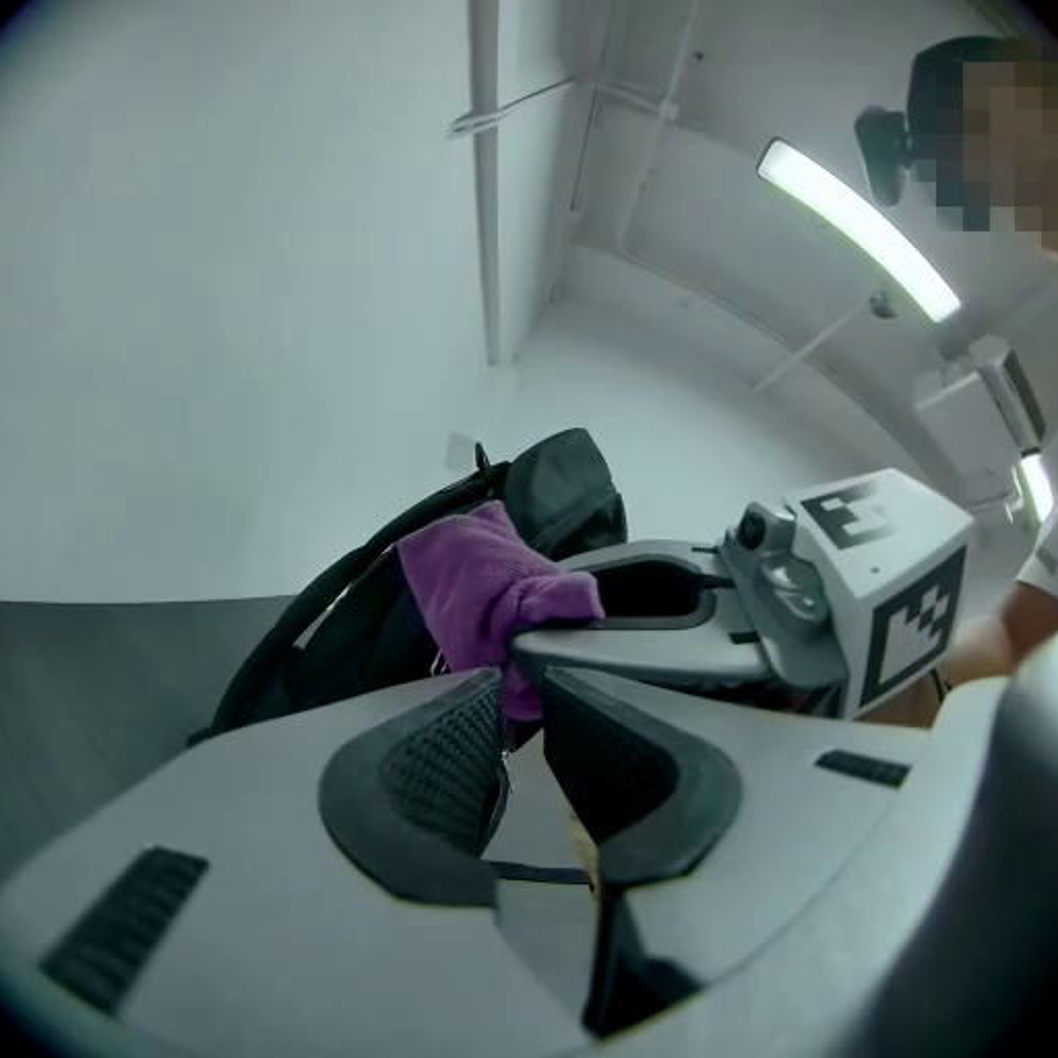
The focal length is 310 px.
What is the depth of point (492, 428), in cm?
179.8
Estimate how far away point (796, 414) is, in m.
1.984
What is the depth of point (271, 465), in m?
0.563
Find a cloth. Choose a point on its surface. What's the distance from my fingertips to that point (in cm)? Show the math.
Where the fingertips would meet: at (544, 664), depth ≈ 11.0 cm
Cloth: at (472, 581), depth ≈ 13.3 cm
Ahead = object depth - fingertip depth = 13.3 - 11.0 = 2.3 cm
Right of the fingertips ≈ -3.0 cm
Down from the fingertips ≈ -2.7 cm
Straight-line distance = √(ahead² + right² + down²) = √(2.3² + (-3.0)² + (-2.7)²) = 4.6 cm
